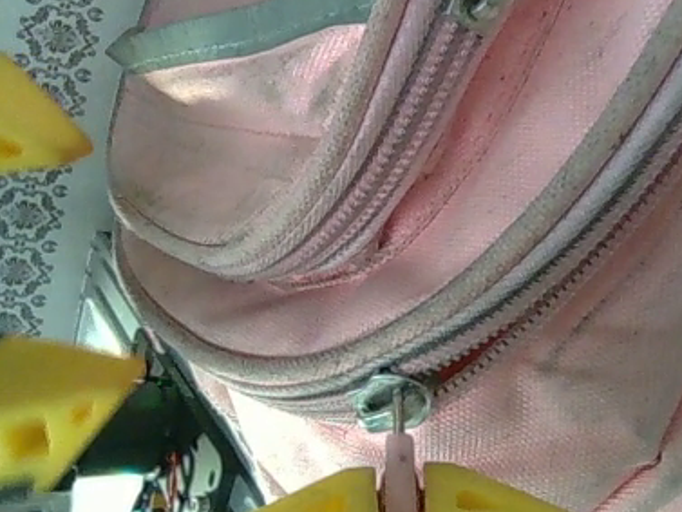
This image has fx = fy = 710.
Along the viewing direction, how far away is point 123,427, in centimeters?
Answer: 47.1 cm
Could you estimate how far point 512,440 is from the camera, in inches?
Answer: 4.1 in
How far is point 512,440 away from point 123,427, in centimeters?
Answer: 41.1 cm
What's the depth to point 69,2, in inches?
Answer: 26.6 in
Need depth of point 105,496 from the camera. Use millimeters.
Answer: 634 mm
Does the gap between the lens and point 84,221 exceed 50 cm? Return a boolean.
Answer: true
